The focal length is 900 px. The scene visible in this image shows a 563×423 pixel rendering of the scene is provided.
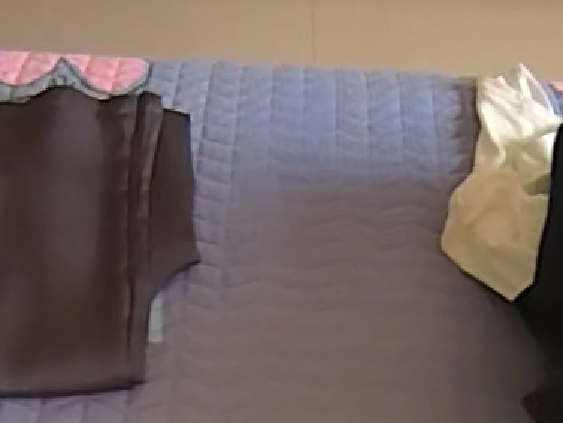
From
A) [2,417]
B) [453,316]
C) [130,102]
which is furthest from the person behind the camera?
[130,102]

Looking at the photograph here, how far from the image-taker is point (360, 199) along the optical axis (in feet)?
2.631

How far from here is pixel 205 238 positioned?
76.9cm

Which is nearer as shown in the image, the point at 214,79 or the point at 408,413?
the point at 408,413

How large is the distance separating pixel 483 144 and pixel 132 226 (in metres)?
0.333

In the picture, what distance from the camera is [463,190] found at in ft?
2.545

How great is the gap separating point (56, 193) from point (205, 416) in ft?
0.759

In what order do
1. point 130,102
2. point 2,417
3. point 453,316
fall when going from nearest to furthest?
point 2,417, point 453,316, point 130,102

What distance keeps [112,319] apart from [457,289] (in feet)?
0.924

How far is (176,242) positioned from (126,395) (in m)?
0.140

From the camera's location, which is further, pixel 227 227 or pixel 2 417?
pixel 227 227

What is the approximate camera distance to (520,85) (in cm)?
88.6

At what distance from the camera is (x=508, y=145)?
0.822 meters

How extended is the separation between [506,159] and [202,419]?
0.360 metres

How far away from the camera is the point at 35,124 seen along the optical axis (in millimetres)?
793

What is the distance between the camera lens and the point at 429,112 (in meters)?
0.876

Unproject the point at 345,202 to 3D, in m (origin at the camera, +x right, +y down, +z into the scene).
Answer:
(0.057, -0.008, 0.800)

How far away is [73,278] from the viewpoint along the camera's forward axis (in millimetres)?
706

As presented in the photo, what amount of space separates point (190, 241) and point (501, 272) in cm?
25.1

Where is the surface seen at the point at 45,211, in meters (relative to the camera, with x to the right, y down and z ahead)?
(-0.197, 0.000, 0.742)

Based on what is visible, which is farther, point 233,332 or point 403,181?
point 403,181

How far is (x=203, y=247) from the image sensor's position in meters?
0.762

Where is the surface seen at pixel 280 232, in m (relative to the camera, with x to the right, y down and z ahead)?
(-0.001, 0.018, 0.774)
